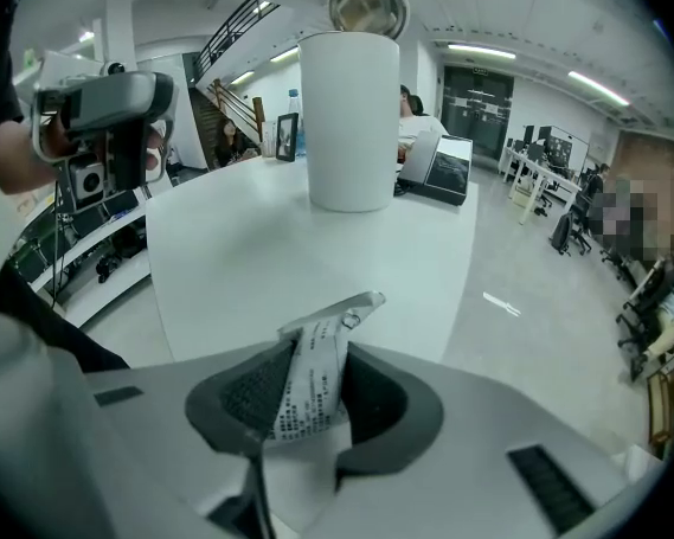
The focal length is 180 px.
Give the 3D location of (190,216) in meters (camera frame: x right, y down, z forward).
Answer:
(-0.288, -0.102, 0.276)

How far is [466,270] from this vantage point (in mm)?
171

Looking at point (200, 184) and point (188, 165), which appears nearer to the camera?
point (200, 184)

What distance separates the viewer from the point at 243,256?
18.7 centimetres

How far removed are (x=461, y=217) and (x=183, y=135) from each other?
15.718ft

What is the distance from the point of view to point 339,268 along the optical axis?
0.175 metres

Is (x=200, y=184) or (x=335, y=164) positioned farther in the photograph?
(x=200, y=184)

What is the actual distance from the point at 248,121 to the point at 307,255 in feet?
16.986

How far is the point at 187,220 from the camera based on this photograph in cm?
26.0

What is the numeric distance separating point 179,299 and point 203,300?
31 mm

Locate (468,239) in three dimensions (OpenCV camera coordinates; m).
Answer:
(0.169, -0.035, 0.202)

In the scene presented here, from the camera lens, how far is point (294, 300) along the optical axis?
0.485 ft

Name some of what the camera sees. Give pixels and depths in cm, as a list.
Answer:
- kettle (350, 123): 16.2 cm

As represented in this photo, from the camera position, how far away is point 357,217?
0.790ft

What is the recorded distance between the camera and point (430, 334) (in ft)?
0.419

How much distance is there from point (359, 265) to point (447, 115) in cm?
631.5

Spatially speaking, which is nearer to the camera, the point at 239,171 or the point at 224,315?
the point at 224,315

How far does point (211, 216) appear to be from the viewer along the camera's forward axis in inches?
10.49
